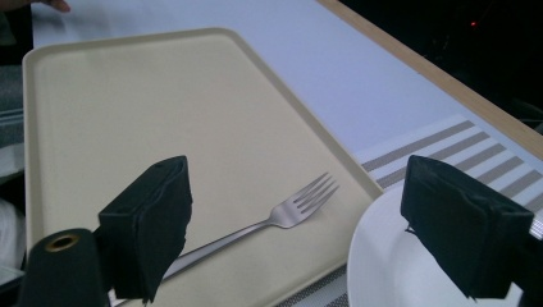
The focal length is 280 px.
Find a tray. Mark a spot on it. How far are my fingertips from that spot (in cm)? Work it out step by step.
Where the fingertips would meet: pixel (293, 169), depth ≈ 11.2 cm
Tray: pixel (159, 96), depth ≈ 32.1 cm
Forward = object depth − fingertip depth = 32.1 − 11.2 = 20.9 cm
Right of the fingertips ≈ -13.8 cm
Down from the fingertips ≈ -7.2 cm
Distance = √(forward² + right² + down²) = √(20.9² + (-13.8)² + (-7.2)²) = 26.1 cm
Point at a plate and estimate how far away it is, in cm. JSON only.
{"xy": [396, 269], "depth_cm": 20.4}
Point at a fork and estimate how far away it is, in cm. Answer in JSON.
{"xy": [282, 216], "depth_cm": 23.7}
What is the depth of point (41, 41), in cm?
36.7
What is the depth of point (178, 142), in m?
0.277
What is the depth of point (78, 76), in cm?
32.5
